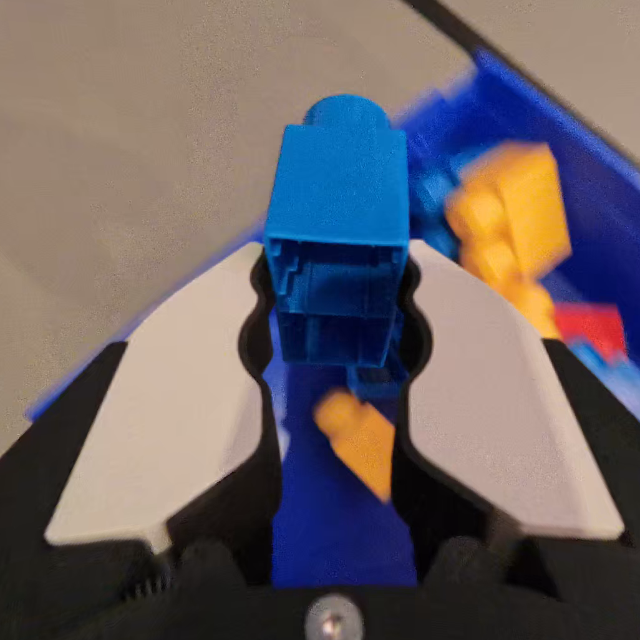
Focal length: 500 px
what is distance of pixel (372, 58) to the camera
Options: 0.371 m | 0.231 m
0.371 m
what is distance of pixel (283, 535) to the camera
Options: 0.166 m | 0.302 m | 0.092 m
0.302 m
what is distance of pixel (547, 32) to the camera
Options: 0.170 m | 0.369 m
0.369 m
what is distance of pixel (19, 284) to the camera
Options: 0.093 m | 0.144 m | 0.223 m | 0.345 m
0.345 m
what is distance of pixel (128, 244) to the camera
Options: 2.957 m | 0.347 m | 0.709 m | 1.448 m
0.347 m
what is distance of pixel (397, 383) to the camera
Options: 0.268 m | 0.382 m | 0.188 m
0.268 m
